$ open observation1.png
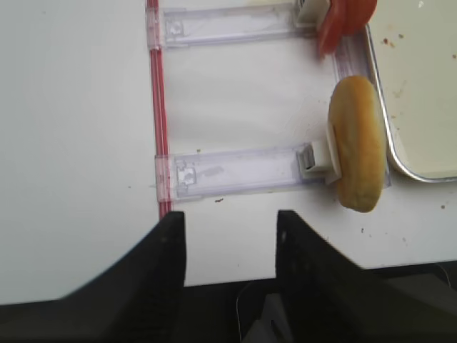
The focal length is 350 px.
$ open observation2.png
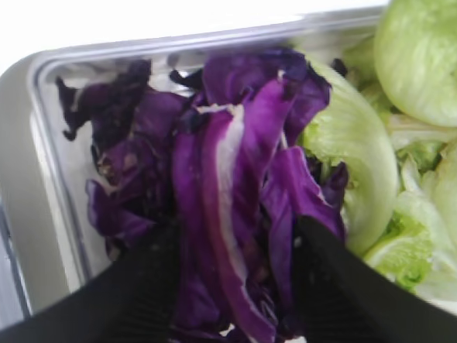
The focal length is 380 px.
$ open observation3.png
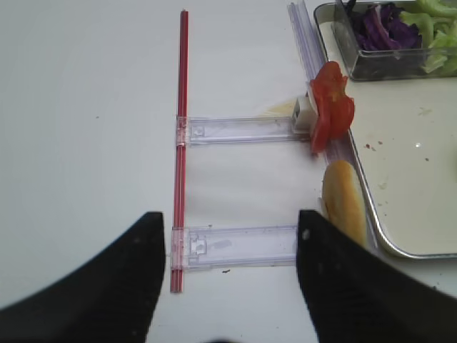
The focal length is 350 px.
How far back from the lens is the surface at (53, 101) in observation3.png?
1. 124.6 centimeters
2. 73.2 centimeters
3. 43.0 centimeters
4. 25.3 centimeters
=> 3.
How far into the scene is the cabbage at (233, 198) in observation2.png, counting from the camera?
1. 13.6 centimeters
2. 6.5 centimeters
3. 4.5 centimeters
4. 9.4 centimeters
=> 1.
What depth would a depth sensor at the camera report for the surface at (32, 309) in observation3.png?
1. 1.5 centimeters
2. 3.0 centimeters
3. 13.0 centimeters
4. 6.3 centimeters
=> 4.
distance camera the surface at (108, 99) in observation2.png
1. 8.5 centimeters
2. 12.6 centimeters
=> 2.
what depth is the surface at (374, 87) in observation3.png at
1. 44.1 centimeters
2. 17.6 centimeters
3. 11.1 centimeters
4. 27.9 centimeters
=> 1.
